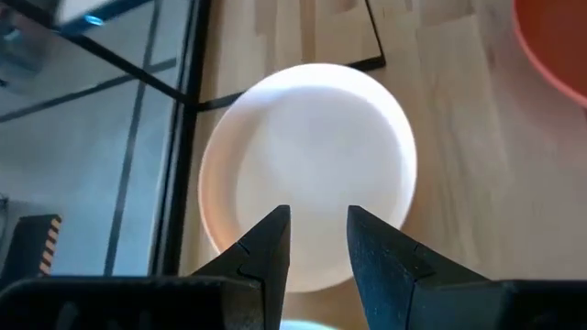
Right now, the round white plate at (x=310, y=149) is 15.6 cm from the gripper tips.
